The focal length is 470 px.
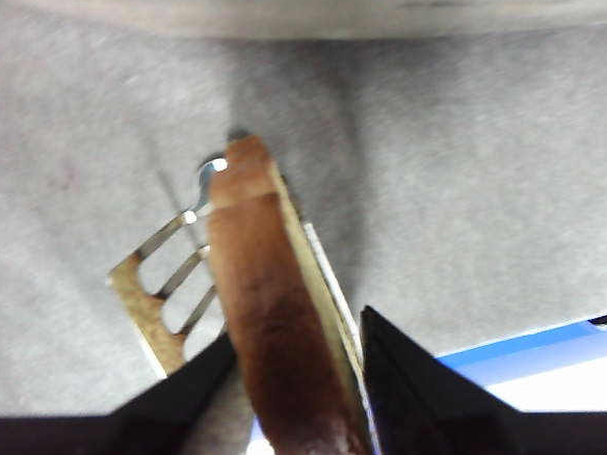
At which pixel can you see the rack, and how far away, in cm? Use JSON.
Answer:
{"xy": [164, 290], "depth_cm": 23.4}

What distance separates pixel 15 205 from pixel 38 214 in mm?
11

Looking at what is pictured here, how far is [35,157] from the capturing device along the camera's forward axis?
217 millimetres

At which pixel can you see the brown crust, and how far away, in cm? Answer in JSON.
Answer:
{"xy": [268, 310], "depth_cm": 8.3}

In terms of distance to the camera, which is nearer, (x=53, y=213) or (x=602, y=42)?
(x=602, y=42)

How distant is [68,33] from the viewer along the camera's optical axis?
0.661ft

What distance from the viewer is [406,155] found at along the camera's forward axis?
0.712 ft

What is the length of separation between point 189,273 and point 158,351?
5.4cm

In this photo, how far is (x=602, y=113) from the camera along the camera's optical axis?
0.211m

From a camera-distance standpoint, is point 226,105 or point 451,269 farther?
point 451,269

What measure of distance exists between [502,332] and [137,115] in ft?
0.684

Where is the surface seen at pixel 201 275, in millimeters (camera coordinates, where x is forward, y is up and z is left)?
(234, -24, 51)

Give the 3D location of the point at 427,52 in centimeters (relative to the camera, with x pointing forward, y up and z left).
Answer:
(20.3, 7.5, -5.3)

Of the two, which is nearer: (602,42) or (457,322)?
(602,42)

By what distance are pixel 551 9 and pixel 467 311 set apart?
0.142m

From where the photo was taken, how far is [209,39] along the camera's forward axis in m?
0.202

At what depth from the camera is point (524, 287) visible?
23.7cm

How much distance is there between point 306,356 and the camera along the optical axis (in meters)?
0.081

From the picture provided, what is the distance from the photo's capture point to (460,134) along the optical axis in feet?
0.702
